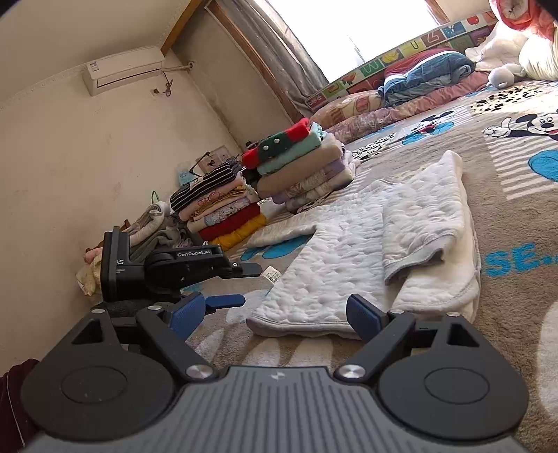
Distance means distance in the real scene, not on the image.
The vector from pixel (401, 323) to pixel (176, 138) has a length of 2.425 m.
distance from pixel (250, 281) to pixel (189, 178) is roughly 1.801 m
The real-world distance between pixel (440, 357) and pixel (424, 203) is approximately 0.233 m.
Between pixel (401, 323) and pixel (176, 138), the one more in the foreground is pixel (401, 323).
